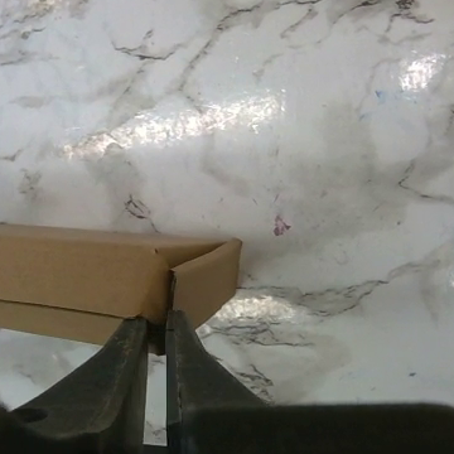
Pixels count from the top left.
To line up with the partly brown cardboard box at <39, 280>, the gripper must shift left.
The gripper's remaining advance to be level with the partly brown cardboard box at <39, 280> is 15 mm.
